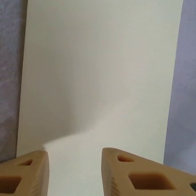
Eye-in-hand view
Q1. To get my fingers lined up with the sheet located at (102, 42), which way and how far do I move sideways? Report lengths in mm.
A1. 12mm to the right.

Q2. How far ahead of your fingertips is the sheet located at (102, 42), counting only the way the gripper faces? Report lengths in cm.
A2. Approx. 2.1cm.

